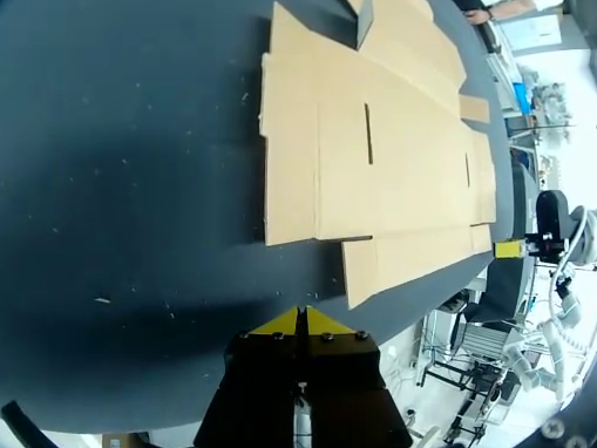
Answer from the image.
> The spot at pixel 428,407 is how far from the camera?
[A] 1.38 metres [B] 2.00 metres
B
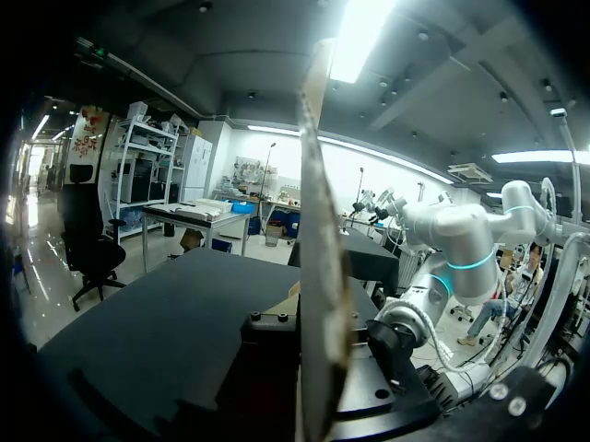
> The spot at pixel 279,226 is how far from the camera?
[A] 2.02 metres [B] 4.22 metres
B
